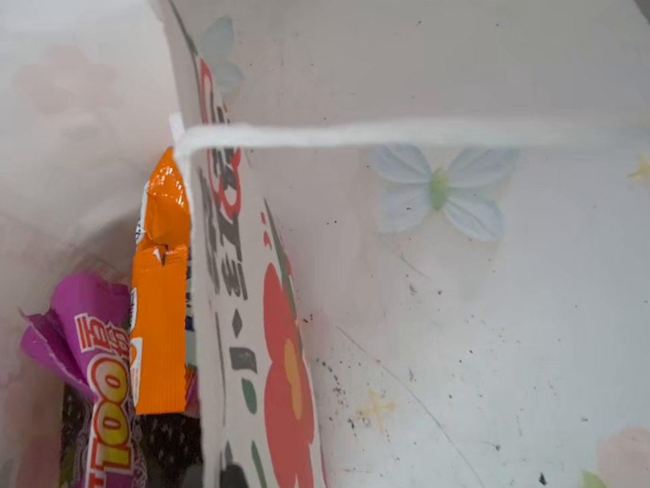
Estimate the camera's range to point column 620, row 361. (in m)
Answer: 0.326 m.
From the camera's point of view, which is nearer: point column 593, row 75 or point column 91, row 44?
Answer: Point column 91, row 44.
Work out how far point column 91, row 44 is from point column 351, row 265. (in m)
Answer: 0.246 m.
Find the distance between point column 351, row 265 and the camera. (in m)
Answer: 0.353 m.
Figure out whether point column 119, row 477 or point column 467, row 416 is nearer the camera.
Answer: Point column 119, row 477.
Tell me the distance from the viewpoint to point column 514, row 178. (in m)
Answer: 0.361 m.
